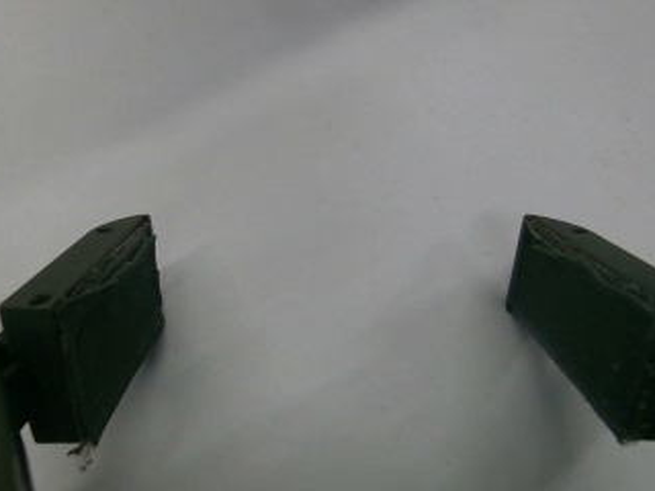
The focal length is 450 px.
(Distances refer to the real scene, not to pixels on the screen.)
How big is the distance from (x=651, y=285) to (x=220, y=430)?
0.08 m

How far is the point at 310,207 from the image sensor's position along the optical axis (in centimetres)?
11.3

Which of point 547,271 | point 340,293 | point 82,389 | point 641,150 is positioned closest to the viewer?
point 82,389

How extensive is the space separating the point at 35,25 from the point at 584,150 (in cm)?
17.1

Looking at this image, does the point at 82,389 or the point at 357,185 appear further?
the point at 357,185

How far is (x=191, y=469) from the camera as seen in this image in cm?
8.6

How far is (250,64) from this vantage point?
0.438 feet

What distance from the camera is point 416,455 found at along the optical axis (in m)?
0.09

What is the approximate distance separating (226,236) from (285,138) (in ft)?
0.11

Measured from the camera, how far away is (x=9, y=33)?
0.14 metres

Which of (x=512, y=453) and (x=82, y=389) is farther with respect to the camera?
(x=512, y=453)

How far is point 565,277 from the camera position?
78 mm

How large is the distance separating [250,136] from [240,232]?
30 millimetres

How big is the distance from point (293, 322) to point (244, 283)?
1.5 cm

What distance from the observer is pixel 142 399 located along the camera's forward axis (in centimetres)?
9.1

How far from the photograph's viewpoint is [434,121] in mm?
127

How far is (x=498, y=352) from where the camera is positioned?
99 mm

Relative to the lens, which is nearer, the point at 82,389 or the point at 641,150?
the point at 82,389

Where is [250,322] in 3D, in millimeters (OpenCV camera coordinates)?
(-17, 17, 100)

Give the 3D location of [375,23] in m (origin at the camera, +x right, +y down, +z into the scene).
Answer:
(0.015, -0.072, 0.144)

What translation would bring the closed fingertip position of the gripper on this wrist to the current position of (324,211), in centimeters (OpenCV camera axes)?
(-0.6, -1.1, 0.1)

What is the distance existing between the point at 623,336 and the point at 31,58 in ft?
0.54

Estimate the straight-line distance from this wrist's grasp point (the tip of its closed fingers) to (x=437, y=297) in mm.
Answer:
24

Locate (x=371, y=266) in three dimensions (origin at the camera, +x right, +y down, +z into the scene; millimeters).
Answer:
(10, 5, 107)

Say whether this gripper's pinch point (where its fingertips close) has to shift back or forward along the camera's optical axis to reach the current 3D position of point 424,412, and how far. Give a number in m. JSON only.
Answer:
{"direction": "back", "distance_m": 0.019}

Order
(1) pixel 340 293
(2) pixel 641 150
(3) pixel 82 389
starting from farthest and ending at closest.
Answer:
(2) pixel 641 150, (1) pixel 340 293, (3) pixel 82 389

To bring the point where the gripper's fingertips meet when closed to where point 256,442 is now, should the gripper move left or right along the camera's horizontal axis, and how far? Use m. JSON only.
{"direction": "left", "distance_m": 0.019}
